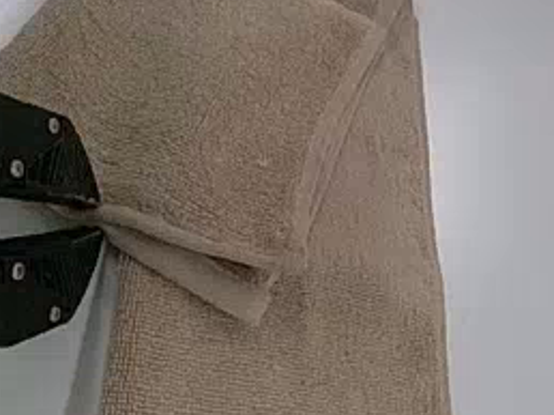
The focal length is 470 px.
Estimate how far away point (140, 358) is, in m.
0.183
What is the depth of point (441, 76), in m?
0.337
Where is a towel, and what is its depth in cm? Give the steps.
Location: (200, 61)
Edge pixels: (29, 25), (339, 146)
Span in the image = √((339 - 29)² + (146 - 25)²) = 333 px
Actual span ≈ 16.5 cm
Distance = focal length · actual span / span in the image = 470 · 16.5 / 333 = 23.3 cm
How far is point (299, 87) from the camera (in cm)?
26.2
